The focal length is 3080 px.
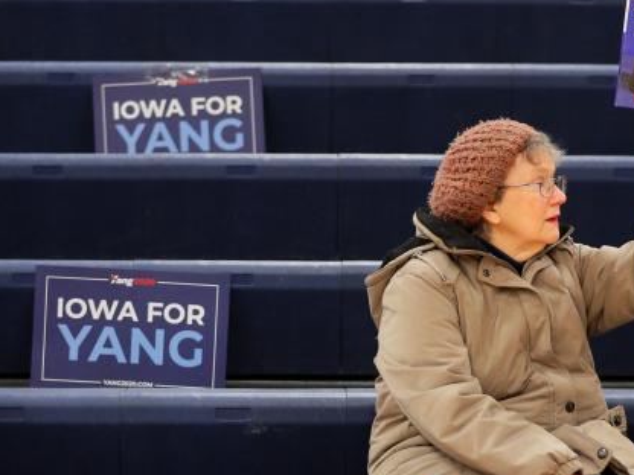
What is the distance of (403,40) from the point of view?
7071 mm

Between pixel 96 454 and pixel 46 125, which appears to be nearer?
pixel 96 454

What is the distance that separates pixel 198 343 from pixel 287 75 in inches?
44.6

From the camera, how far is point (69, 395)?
527cm

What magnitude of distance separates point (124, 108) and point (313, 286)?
36.5 inches

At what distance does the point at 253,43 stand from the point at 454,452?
2.93m

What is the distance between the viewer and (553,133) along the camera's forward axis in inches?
260

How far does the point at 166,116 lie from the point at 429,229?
192 centimetres

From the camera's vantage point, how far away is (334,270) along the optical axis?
226 inches

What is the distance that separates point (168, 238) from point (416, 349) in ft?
6.08

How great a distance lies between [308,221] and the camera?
6153 millimetres

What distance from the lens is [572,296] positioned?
185 inches

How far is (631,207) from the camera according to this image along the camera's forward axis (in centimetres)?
608

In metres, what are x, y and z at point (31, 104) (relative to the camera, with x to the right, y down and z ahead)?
(-0.61, -0.29, 6.62)

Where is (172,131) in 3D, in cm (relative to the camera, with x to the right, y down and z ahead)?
(-30, -22, 641)

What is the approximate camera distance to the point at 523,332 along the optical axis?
4.53 meters

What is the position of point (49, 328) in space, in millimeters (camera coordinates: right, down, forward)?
(-486, 165, 5606)

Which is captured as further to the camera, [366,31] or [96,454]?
[366,31]

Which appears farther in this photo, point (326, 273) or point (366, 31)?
point (366, 31)

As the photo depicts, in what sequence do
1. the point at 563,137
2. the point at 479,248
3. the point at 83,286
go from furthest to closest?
the point at 563,137 → the point at 83,286 → the point at 479,248

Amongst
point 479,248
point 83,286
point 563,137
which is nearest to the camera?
point 479,248

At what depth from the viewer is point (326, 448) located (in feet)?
17.3

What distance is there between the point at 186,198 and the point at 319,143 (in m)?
0.65
